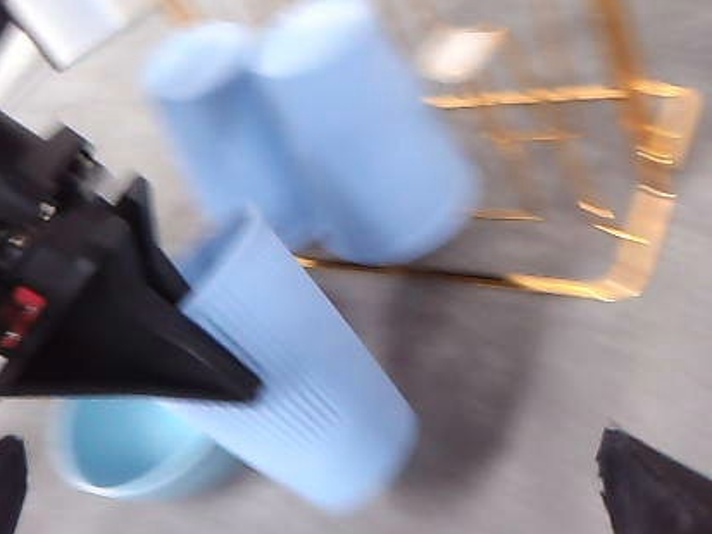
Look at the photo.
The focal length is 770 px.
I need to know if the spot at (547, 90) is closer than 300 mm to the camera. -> No
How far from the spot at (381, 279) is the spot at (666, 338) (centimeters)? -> 15.2
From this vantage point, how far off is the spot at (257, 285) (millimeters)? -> 247
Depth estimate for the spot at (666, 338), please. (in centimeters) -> 33.7
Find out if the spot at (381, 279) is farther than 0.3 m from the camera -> Yes
